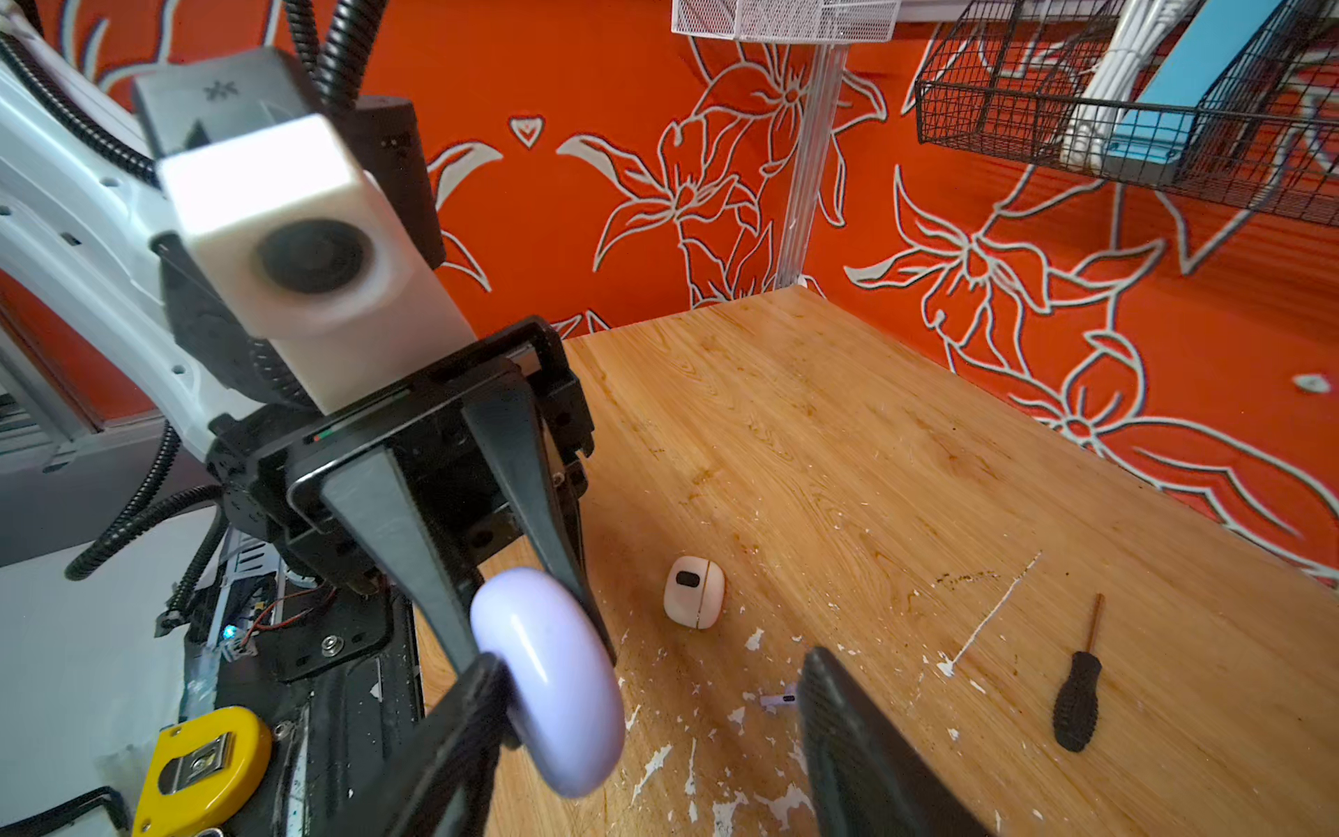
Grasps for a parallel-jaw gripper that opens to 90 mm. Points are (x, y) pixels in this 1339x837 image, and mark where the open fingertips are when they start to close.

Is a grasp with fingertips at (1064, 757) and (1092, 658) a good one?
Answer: Yes

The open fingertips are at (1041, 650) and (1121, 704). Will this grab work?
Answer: Yes

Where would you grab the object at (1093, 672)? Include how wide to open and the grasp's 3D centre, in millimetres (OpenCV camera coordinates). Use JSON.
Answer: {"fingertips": [[1041, 677], [1111, 725]], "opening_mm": 41, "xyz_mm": [296, 195, 329]}

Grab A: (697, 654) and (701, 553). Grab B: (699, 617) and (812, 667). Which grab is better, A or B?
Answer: A

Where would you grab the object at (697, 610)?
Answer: [[655, 587], [734, 610]]

